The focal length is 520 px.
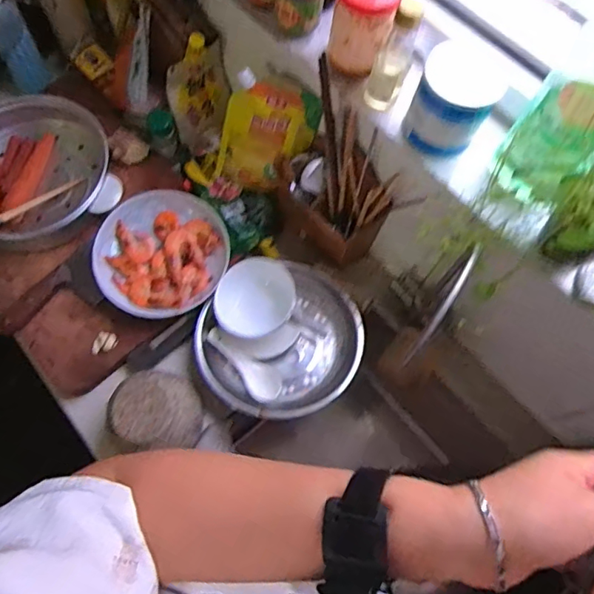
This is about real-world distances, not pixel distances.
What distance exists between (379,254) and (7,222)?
0.598 m

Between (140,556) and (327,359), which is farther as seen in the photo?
(327,359)

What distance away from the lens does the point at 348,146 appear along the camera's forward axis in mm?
681

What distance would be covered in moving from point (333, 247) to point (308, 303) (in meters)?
0.095

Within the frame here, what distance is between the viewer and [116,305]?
0.747m

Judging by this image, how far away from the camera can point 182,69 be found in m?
0.760

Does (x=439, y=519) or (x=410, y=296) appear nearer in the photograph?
(x=439, y=519)

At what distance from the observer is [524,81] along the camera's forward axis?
0.584 meters

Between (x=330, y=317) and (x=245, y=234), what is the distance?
187 mm

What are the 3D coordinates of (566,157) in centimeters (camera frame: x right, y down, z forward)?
(25.8, -13.6, 52.0)

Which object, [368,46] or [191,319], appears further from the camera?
[191,319]

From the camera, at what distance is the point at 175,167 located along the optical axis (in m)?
0.874

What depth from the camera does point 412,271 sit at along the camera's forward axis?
79.5 cm

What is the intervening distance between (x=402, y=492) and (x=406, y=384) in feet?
1.698

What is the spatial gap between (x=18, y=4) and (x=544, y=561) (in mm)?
977

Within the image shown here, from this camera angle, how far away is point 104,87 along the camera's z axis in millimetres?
910

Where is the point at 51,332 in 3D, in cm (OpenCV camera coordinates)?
(-37.9, 5.4, 77.1)

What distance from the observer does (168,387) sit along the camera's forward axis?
68.2 cm

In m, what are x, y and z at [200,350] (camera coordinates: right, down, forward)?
(-0.145, 0.078, 0.765)

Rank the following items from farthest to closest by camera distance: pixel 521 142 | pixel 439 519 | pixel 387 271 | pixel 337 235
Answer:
pixel 387 271 → pixel 337 235 → pixel 521 142 → pixel 439 519

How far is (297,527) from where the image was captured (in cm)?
30.9

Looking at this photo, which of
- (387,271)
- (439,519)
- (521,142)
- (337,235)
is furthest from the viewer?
(387,271)

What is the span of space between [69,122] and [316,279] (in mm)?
518
